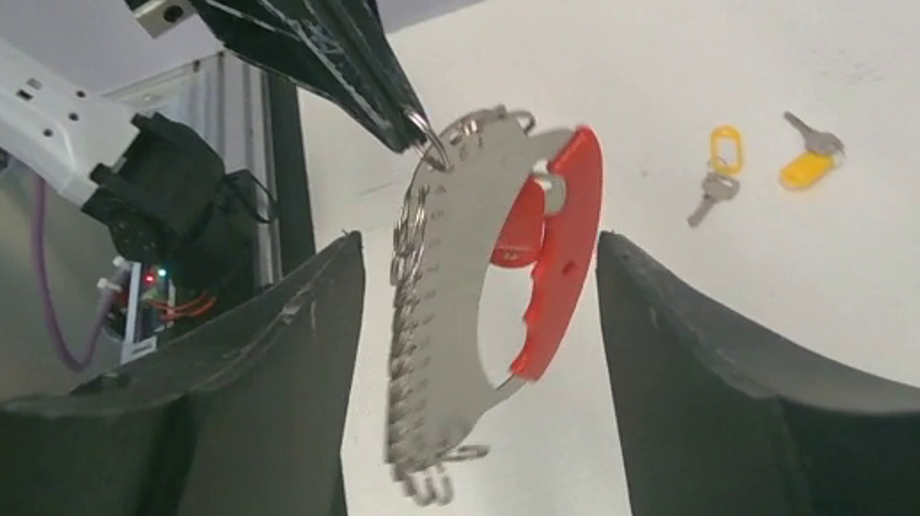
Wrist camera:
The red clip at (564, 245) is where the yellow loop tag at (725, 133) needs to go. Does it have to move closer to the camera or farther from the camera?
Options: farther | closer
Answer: closer
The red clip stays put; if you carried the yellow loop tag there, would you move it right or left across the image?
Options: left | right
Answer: left
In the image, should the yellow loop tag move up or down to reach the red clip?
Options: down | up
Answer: down
